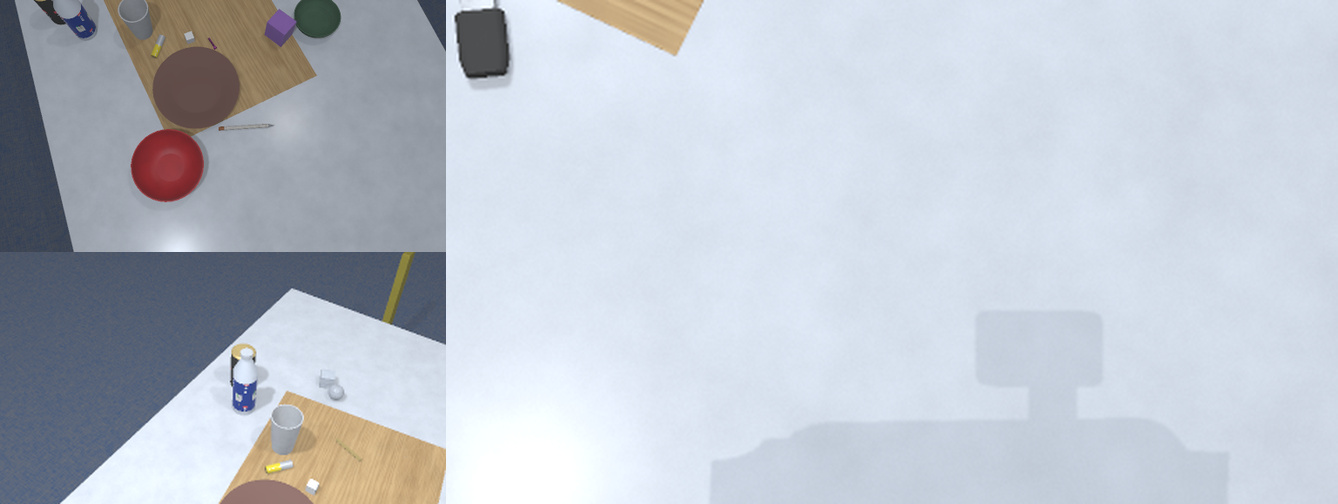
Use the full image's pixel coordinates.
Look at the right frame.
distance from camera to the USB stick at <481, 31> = 38.5 cm
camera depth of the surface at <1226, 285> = 41.9 cm
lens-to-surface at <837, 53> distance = 41.1 cm
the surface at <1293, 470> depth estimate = 41.1 cm
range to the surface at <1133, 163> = 42.1 cm
